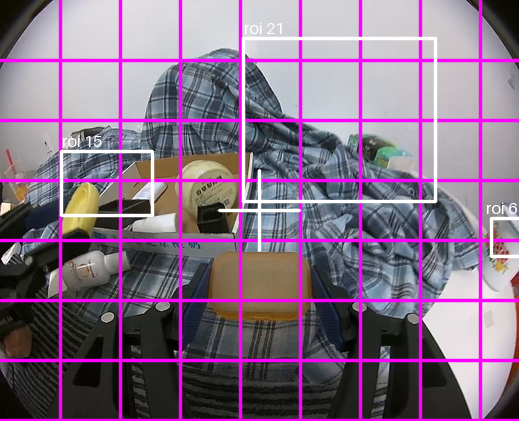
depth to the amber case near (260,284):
108 mm
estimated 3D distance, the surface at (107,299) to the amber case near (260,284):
183 mm
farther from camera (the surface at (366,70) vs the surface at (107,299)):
the surface at (366,70)
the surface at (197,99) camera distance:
296 mm
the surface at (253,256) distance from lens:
118 mm
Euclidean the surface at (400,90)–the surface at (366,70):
111 mm
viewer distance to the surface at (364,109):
402 mm
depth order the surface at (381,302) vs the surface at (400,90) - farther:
the surface at (400,90)
